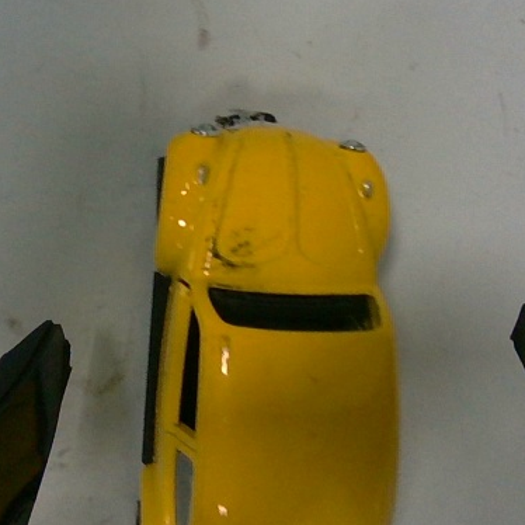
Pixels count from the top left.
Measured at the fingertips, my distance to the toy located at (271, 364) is 1 cm.
